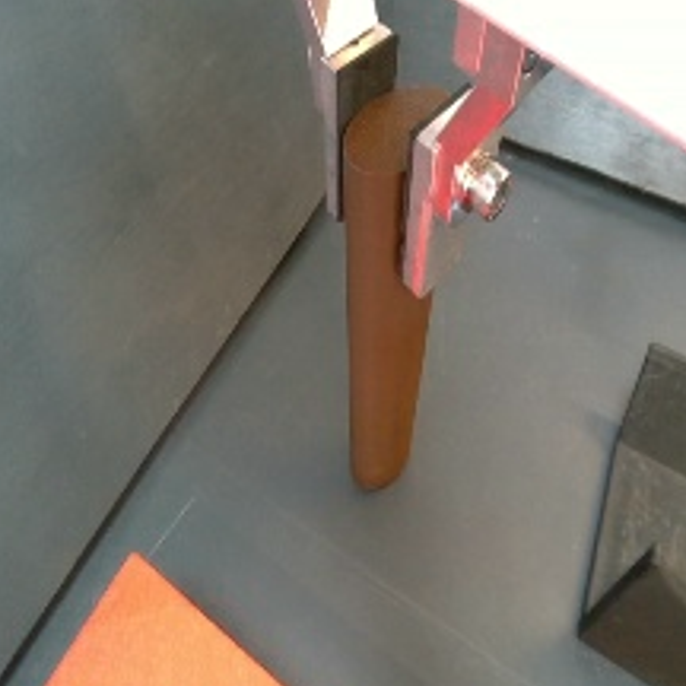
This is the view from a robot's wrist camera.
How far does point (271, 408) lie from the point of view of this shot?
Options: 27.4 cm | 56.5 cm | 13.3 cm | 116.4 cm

27.4 cm

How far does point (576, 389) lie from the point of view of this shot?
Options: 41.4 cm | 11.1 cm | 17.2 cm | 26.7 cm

26.7 cm

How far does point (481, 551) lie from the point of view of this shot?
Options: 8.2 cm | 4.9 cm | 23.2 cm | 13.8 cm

23.2 cm

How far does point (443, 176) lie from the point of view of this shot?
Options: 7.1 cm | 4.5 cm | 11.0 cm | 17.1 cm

11.0 cm

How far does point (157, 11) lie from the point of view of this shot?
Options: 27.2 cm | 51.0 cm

27.2 cm

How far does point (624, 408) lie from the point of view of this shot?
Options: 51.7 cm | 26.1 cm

26.1 cm

